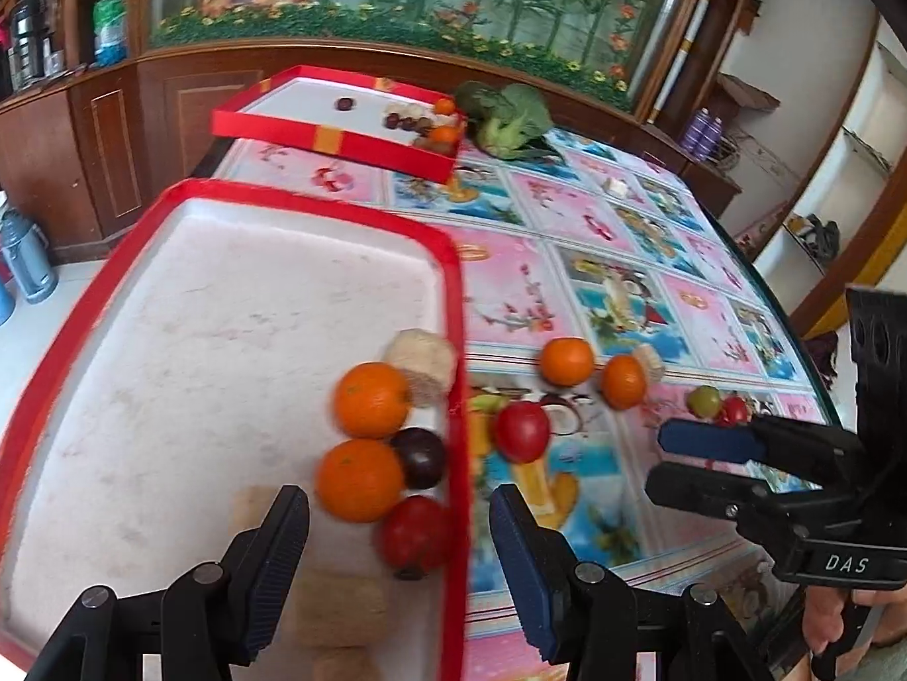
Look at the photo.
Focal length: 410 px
breadth of the red tomato seen at [416, 534] - 2.8 centimetres
depth order the dark plum seen at [419, 458] vs the red tomato seen at [416, 534] - farther - The dark plum
the dark plum seen at [419, 458] → the red tomato seen at [416, 534] length - 3.6 centimetres
